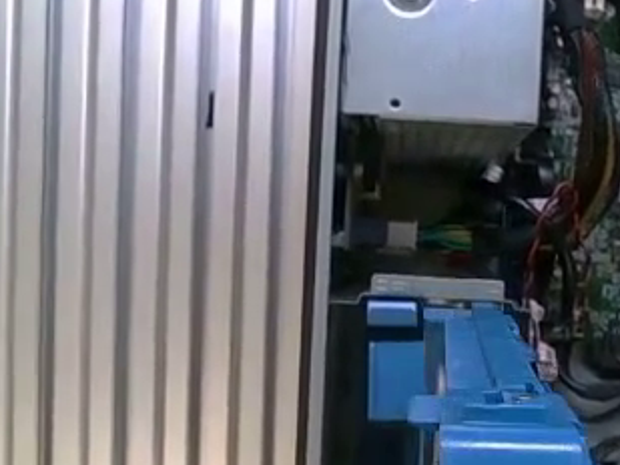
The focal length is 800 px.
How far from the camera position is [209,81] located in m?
0.435

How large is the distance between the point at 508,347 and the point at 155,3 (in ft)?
1.033

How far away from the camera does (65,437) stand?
1.405 ft

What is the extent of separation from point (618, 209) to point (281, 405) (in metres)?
0.202

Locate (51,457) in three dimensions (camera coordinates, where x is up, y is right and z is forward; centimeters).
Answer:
(-11.9, -13.4, 42.9)

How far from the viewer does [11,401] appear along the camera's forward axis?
433 mm

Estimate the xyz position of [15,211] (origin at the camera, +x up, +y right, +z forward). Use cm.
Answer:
(1.0, -15.0, 43.5)

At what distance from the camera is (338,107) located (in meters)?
0.257

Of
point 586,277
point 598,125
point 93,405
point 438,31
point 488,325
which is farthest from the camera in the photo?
point 93,405

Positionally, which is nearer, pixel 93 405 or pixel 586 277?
pixel 586 277

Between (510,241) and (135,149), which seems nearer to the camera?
(510,241)

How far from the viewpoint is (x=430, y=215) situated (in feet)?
1.280

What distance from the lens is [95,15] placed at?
43.4 cm

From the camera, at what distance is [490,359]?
0.555 feet

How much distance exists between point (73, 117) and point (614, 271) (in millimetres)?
287

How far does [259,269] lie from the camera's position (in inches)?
16.80

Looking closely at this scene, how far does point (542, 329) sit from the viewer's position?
1.163 ft

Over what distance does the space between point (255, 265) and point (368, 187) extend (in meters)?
0.144

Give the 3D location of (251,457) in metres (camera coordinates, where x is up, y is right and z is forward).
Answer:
(-0.120, -0.030, 0.422)

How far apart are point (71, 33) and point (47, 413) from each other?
0.198 m

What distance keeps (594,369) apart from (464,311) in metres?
0.179

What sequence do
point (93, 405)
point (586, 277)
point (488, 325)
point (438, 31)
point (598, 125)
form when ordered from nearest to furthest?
point (488, 325)
point (438, 31)
point (598, 125)
point (586, 277)
point (93, 405)

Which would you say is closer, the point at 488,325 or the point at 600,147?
the point at 488,325
